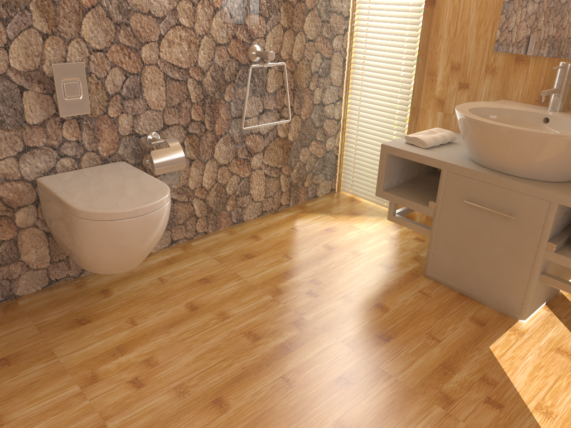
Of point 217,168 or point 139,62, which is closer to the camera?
point 139,62

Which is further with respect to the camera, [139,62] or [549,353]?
[139,62]

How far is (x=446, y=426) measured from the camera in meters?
1.52

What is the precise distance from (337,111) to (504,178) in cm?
130

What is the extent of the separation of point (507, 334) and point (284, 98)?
1592 millimetres

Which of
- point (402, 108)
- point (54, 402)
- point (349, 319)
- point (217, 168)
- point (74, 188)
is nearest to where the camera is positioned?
point (54, 402)

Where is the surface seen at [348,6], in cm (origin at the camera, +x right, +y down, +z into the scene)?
(35, -117, 279)

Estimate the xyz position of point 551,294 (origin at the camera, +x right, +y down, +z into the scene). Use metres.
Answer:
(1.17, 0.35, 2.17)

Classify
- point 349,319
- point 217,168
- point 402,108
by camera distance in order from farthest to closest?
point 402,108
point 217,168
point 349,319

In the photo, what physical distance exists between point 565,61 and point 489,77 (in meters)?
0.34

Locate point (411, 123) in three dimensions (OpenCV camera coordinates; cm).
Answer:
(70, -51, 276)

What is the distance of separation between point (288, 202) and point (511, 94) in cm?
133

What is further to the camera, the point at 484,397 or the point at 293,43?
the point at 293,43

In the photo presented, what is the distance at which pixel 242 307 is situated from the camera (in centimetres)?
206

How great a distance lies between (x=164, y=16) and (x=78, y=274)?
1.18m

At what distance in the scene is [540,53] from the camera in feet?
7.14

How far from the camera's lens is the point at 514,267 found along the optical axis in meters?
2.00

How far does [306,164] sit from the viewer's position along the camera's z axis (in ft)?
9.77

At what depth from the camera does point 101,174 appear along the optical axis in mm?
1993

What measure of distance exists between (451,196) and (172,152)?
1224mm

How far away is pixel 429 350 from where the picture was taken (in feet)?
6.07

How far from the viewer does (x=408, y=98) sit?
2733mm

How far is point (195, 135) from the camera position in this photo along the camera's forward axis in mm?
2373
